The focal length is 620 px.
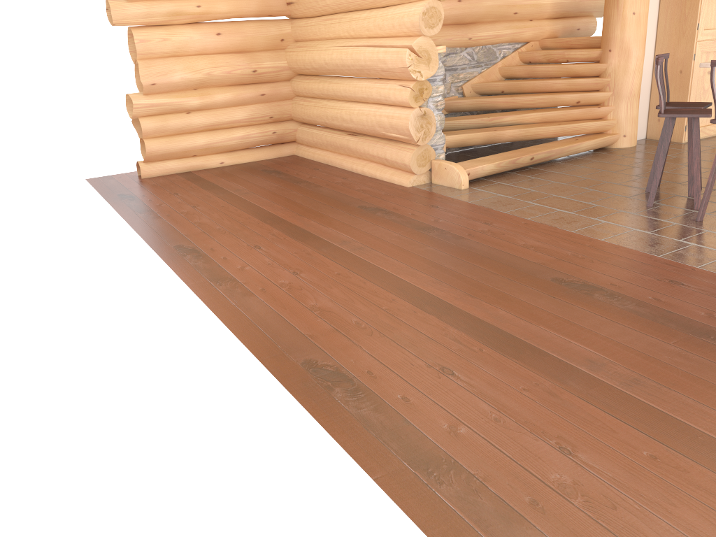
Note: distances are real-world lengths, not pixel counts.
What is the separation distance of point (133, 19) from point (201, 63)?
990 millimetres

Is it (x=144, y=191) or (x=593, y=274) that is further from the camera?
(x=144, y=191)

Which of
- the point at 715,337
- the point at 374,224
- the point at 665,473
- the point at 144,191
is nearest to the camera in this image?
the point at 665,473

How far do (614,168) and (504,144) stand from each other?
2.22 meters

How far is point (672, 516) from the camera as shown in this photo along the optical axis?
87.6 inches

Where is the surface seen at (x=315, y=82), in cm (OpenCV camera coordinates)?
(-59, -259, 866)

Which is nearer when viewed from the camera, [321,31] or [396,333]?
[396,333]

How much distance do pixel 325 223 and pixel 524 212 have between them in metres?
1.90

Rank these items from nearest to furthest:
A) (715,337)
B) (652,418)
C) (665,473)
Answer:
(665,473) → (652,418) → (715,337)

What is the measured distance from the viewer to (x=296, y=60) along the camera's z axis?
880 centimetres

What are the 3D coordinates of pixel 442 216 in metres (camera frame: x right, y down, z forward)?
(0.82, -0.50, 5.96)

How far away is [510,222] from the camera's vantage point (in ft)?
18.6

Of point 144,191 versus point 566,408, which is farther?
point 144,191

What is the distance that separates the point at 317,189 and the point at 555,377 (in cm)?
468

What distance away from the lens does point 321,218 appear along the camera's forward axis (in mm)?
6164

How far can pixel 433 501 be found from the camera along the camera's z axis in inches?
93.3

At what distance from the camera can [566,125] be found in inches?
319

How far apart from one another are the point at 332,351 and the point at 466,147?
246 inches

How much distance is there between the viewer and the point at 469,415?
9.44 ft

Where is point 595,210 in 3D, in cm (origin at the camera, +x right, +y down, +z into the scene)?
(223, -54, 581)

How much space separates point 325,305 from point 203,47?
19.1 ft

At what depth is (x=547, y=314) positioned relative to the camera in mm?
3815

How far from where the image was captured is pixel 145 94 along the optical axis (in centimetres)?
832
